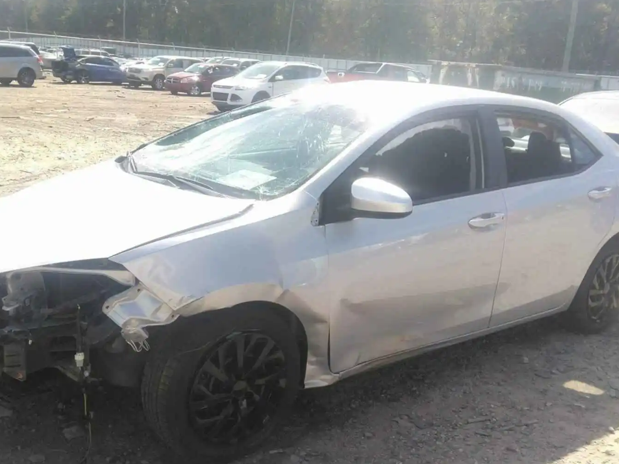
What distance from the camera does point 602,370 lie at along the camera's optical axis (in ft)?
14.8

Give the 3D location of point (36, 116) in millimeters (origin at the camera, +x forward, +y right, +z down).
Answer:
(16454, -6503, -2736)

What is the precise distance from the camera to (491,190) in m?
3.95

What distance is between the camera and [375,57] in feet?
224

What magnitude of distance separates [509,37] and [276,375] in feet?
184

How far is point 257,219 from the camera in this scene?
3026 millimetres

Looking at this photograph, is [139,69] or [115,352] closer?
[115,352]

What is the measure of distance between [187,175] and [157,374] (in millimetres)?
1156

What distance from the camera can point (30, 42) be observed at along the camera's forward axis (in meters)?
54.3

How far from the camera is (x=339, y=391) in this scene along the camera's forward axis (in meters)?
3.95

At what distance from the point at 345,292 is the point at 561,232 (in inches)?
70.0

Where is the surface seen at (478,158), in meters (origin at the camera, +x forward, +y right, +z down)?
(3.98, 0.95, -0.41)

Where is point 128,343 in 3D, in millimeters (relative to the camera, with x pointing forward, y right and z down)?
(2731, -722, 446)

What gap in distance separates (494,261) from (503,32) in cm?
5555

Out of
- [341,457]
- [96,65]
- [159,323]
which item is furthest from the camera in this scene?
[96,65]

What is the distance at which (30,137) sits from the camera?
12892mm

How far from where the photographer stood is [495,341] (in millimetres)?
4879

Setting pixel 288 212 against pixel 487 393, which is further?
pixel 487 393

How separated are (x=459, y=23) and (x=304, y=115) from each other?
61683mm

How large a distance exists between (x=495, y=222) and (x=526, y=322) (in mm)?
874

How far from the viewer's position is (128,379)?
2899mm

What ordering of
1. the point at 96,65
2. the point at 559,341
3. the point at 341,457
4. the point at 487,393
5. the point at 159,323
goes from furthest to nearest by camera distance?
1. the point at 96,65
2. the point at 559,341
3. the point at 487,393
4. the point at 341,457
5. the point at 159,323

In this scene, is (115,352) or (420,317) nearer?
(115,352)
